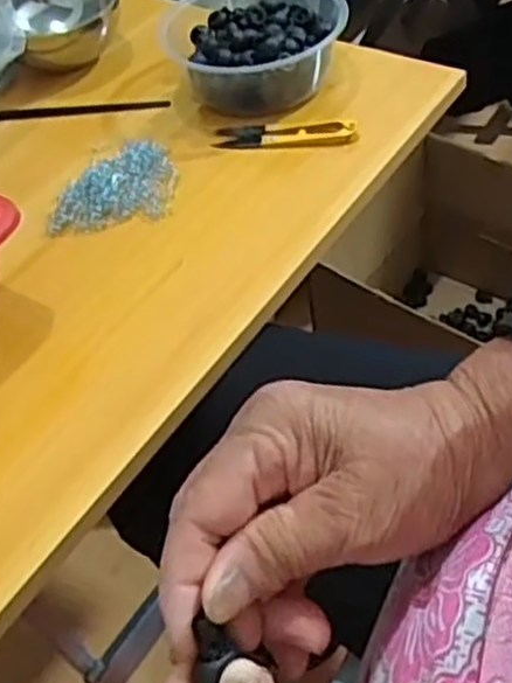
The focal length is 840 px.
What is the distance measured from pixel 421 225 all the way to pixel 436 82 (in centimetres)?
47.1

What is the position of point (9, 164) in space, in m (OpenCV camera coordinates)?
(-0.187, -0.136, 0.636)

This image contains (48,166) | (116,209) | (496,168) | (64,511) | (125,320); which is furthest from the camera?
(496,168)

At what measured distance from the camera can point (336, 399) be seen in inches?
11.60

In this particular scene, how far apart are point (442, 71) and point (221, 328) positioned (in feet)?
0.94

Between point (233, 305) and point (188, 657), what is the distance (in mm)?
249

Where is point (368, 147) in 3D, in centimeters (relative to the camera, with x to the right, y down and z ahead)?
(8.0, -13.8, 58.0)

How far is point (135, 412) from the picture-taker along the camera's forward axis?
47.1 centimetres

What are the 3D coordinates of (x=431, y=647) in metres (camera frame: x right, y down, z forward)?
(0.054, 0.093, 0.269)

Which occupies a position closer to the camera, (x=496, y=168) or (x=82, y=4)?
(x=82, y=4)

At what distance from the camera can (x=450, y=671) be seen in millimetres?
258

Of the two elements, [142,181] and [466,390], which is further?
[142,181]

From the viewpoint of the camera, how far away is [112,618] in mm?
912

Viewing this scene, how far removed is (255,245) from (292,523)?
28.2 cm

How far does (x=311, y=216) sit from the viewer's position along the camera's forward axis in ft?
1.80

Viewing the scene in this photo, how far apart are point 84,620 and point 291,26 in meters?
0.66

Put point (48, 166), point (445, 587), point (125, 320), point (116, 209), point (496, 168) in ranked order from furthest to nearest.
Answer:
point (496, 168) → point (48, 166) → point (116, 209) → point (125, 320) → point (445, 587)

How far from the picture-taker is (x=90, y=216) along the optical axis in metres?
0.56

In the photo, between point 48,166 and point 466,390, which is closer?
point 466,390

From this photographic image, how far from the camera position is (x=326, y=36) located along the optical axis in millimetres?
591

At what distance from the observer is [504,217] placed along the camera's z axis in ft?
3.27

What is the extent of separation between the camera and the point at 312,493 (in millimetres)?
287
